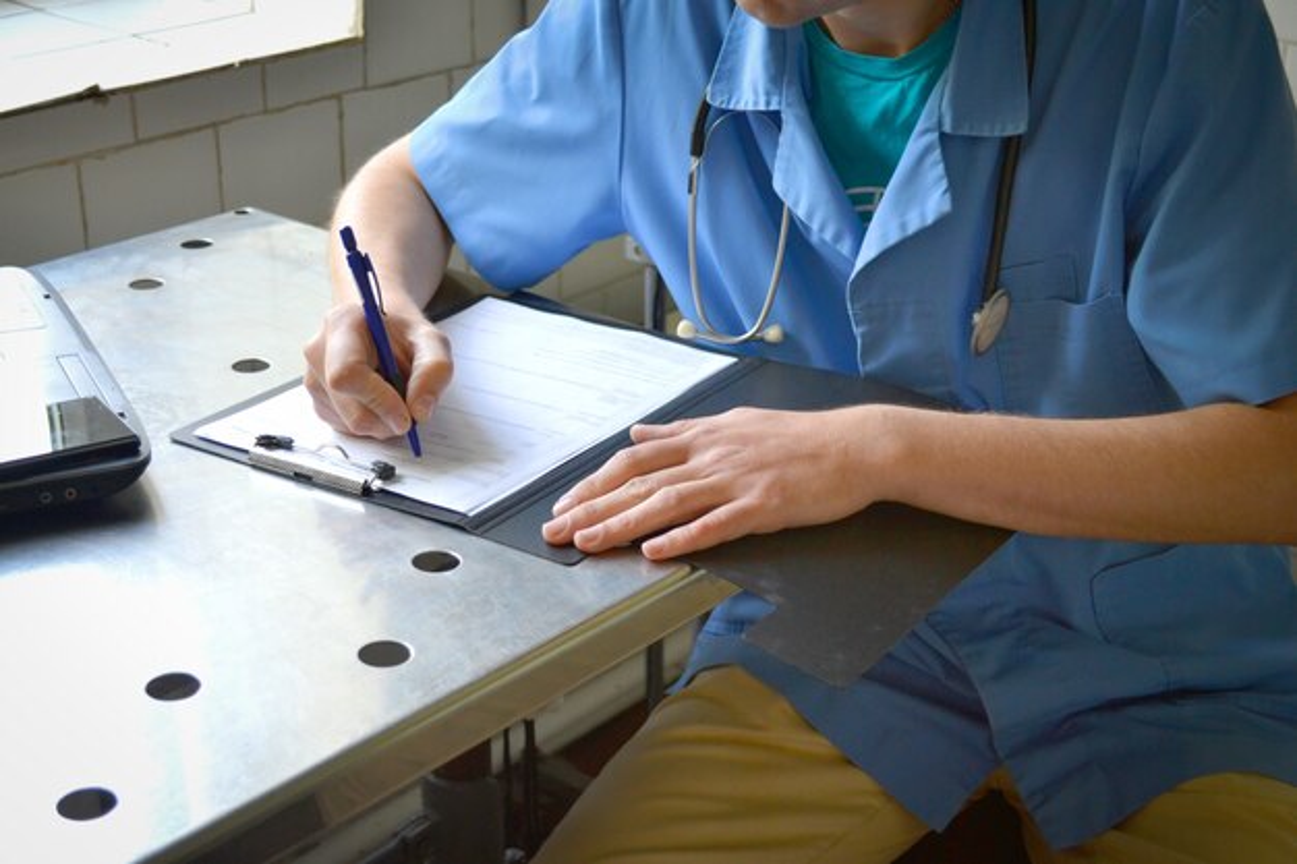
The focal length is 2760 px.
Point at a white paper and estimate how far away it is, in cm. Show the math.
Position in the image: (502, 402)
Edges: (199, 436), (730, 357)
Size in pixels = √((730 - 199)² + (436 - 357)²) = 537 px
Actual size ≈ 31.1 cm
Depth = focal length × actual size / size in pixels = 2760 × 31.1 / 537 = 159.8 cm
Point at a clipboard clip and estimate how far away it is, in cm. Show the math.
Position in the image: (320, 465)
Edges: (249, 450), (390, 479)
Size in pixels = √((390 - 249)² + (479 - 450)²) = 144 px
Actual size ≈ 7.9 cm
Depth = focal length × actual size / size in pixels = 2760 × 7.9 / 144 = 151.4 cm
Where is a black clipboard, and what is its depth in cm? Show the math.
Position in the image: (782, 568)
Edges: (179, 432), (974, 568)
Size in pixels = √((974 - 179)² + (568 - 432)²) = 807 px
Actual size ≈ 42.5 cm
Depth = focal length × actual size / size in pixels = 2760 × 42.5 / 807 = 145.4 cm
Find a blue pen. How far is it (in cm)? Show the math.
Position in the image: (376, 320)
Edges: (347, 226), (419, 454)
Size in pixels = √((419 - 347)² + (454 - 226)²) = 239 px
Actual size ≈ 13.6 cm
Depth = focal length × actual size / size in pixels = 2760 × 13.6 / 239 = 157.1 cm
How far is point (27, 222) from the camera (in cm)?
196.8
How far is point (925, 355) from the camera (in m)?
1.686
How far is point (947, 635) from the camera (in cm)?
171.5
